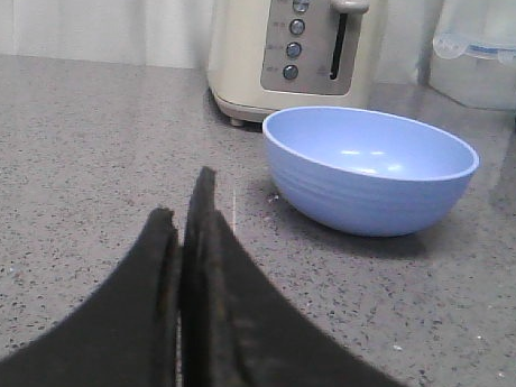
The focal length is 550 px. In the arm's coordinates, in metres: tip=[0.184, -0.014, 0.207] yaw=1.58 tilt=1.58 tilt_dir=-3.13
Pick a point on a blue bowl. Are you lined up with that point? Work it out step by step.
Blue bowl: pixel (366, 187)
Spot straight below the gripper: below the picture
Offset right in the picture ≈ 0.102 m
Offset up in the picture ≈ 0.174 m
Picture right, in the arm's axes = (cos(yaw), sin(yaw)) = (cos(1.58), sin(1.58)) = (-0.009, 1.000)
Picture up, in the arm's axes = (-sin(yaw), cos(yaw)) = (-1.000, -0.009)
Move = offset right × picture right + offset up × picture up = 0.102 × (-0.009, 1.000) + 0.174 × (-1.000, -0.009) = (-0.175, 0.100) m
New position = tip + move = (0.184, -0.014) + (-0.175, 0.100) = (0.009, 0.086) m
Length of the move = √((-0.175)² + 0.100²) = 0.202 m
Lined up (within 0.02 m)? 0.202 ≥ 0.02, so no
